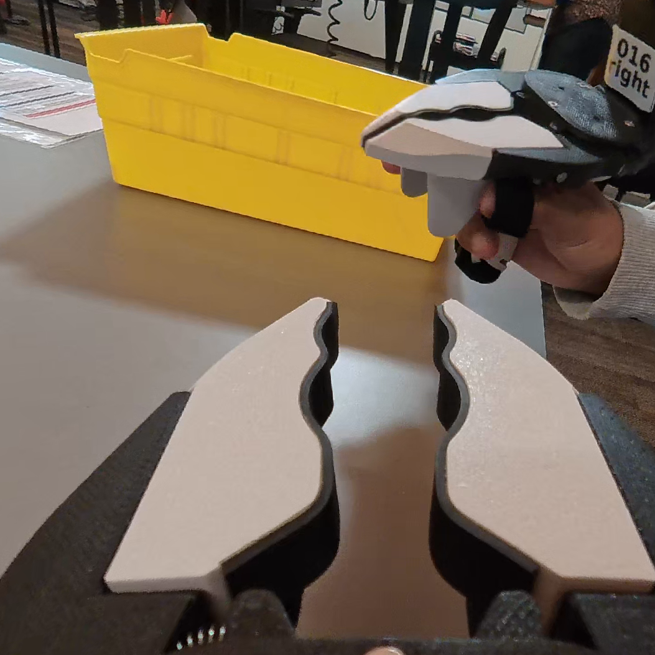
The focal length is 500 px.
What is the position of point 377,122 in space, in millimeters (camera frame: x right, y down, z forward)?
(24, -91, 226)

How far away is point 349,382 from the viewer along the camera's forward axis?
27.3 cm

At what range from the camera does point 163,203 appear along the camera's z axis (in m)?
0.421

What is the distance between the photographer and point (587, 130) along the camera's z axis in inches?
9.02

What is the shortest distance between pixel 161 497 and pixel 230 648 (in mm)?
28

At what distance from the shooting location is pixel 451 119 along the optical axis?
0.236 meters

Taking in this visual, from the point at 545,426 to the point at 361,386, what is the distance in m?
0.191

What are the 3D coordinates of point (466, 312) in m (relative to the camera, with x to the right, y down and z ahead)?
(0.033, -0.003, 0.115)

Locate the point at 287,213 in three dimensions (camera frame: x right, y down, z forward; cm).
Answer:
(-2.9, -9.0, 41.0)

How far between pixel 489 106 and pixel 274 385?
0.677 feet

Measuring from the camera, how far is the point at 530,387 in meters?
0.090

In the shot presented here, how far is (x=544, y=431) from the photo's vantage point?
0.080 m

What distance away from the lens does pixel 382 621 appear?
0.171 meters

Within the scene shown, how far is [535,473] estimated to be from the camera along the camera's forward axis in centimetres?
7.3

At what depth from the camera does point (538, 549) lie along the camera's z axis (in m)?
0.062
